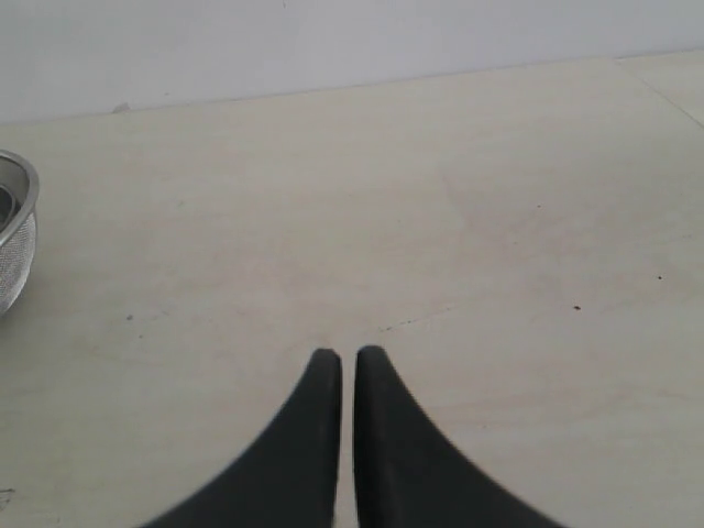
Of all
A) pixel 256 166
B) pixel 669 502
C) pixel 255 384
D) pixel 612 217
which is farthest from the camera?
pixel 256 166

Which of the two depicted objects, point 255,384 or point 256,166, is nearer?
point 255,384

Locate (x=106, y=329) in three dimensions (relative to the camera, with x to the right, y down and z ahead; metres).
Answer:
(-0.161, 0.058, 0.360)

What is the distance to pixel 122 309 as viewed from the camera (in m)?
0.374

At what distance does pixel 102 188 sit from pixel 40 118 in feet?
0.715

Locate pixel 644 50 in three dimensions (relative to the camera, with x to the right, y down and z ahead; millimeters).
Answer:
(366, -239, 682)

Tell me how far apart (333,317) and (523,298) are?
122mm

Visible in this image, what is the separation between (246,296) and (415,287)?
116 millimetres

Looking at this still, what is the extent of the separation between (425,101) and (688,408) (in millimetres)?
433

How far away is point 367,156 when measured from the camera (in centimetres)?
52.6

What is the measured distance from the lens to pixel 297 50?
2.095ft

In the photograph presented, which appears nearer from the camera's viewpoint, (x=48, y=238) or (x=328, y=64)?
(x=48, y=238)

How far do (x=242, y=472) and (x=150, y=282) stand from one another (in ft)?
1.155

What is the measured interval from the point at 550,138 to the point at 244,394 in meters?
0.379

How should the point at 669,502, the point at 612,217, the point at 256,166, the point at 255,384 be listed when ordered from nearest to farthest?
1. the point at 669,502
2. the point at 255,384
3. the point at 612,217
4. the point at 256,166

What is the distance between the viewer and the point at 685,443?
259 millimetres

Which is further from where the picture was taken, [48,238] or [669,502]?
[48,238]

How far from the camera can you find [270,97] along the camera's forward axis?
26.53 inches

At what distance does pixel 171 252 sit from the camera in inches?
16.72

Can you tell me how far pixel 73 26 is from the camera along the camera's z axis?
1.962 ft

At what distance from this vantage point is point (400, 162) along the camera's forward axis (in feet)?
1.672

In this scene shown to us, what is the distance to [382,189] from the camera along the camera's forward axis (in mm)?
472

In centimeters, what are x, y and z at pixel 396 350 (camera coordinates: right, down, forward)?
(2.7, 6.4, 32.2)
